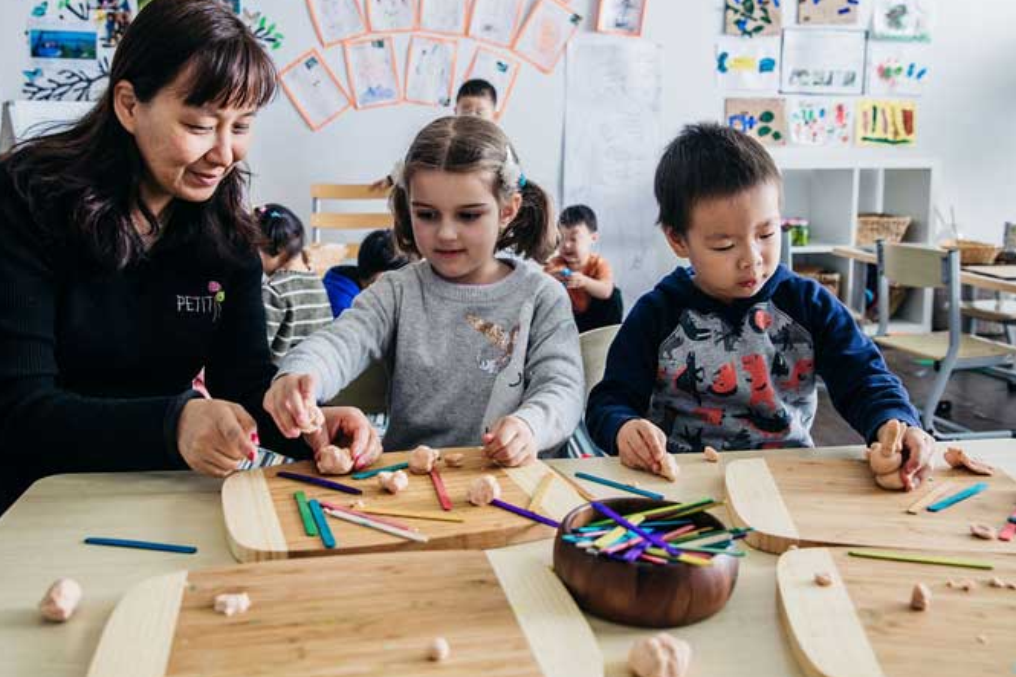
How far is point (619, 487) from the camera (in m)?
0.89
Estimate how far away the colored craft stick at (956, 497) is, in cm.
83.3
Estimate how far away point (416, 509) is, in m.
0.78
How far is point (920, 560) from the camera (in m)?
0.70
